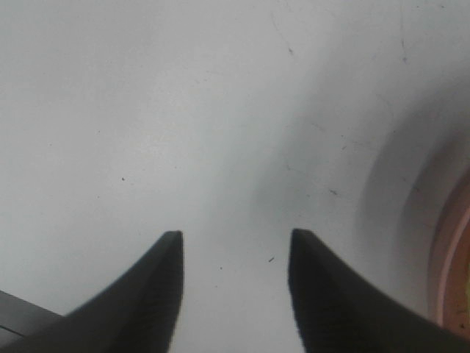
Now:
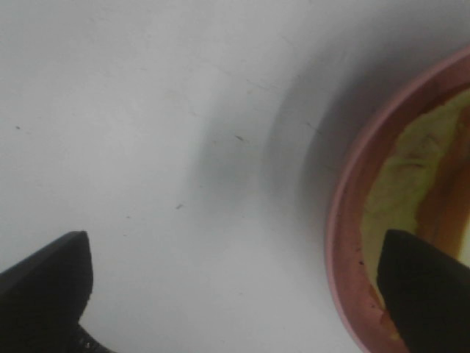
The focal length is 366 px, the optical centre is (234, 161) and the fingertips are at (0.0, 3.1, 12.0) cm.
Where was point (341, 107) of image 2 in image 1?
[438, 164]
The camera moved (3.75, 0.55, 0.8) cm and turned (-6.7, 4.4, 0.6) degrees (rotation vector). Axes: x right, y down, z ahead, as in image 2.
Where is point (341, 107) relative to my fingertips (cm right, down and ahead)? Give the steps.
Same point in image 1: (438, 164)
Lens distortion: small
With the camera's turn undone = (438, 164) rotated by (6.7, -4.4, -0.6) degrees = (403, 120)
Parallax in x = 403 - 341 = 62 px
Pixels from centre = 403 - 234 = 169 px
Depth = (focal length * move right - pixels from centre * move ahead) / parallax = (366 * 3.75 - 169 * 0.8) / 62 = (1372.5 - 135.2) / 62 = 1237.3 / 62 = 20.0 cm
Right of the camera = (x - centre x) * depth / focal length = (341 - 234) * 20.0 / 366 = 5.8 cm
Down from the camera = (y - centre y) * depth / focal length = (107 - 161) * 20.0 / 366 = -3.0 cm
Offset = (right, down, depth) - fingertips = (5.8, -3.0, 20.0) - (0.0, 3.1, 12.0) = (5.8, -6.1, 8.0) cm
Between the fingers? no
